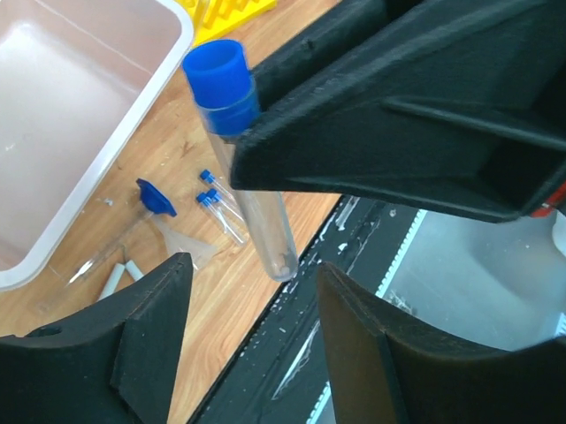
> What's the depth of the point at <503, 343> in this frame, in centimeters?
63.9 centimeters.
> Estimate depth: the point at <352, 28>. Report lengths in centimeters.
8.9 centimeters.
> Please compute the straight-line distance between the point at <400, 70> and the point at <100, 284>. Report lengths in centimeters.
40.3 centimeters.
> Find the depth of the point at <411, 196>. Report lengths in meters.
0.099 meters.
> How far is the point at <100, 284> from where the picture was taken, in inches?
15.6 inches.
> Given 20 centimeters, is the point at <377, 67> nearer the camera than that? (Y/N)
Y.
